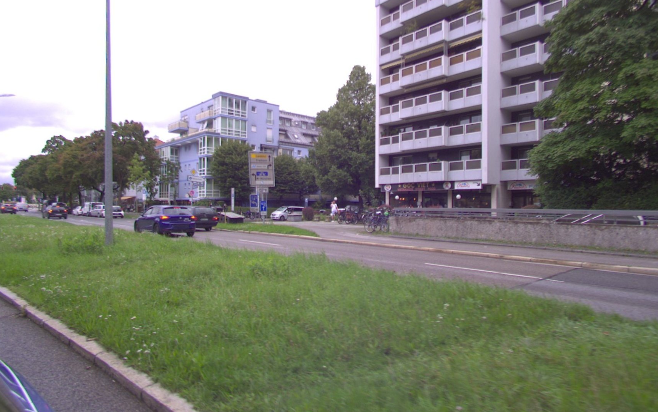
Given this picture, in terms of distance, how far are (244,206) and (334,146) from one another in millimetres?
18161

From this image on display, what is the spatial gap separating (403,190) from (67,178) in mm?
50601

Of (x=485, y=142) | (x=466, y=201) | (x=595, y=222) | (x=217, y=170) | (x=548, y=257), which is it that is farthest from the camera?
(x=217, y=170)

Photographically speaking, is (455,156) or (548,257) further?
(455,156)

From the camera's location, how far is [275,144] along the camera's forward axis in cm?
5899

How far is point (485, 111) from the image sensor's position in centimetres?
2899

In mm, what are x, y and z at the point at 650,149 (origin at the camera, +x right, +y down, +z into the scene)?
(17340, -2980, 20799)

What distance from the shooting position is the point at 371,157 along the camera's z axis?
131 ft

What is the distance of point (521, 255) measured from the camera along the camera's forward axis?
1151 centimetres

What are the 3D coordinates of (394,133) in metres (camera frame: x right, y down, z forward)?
(6.27, -6.82, 36.77)

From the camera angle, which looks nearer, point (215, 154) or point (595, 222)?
point (595, 222)

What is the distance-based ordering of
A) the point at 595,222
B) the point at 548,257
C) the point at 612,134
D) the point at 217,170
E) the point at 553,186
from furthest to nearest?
the point at 217,170 > the point at 553,186 > the point at 612,134 > the point at 595,222 > the point at 548,257

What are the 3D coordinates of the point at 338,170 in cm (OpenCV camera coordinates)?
(108, -399, 4398)

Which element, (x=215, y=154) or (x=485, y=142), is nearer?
(x=485, y=142)

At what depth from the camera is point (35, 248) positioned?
11.0 metres

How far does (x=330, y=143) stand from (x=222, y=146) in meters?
16.9

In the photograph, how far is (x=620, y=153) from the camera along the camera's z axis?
2023 cm

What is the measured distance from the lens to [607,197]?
17.8 m

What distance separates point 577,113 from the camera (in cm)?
1665

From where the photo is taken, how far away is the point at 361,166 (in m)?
42.5

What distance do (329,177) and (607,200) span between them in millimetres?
29093

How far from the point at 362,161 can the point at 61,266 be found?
109 feet

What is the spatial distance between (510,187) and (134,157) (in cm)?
4851
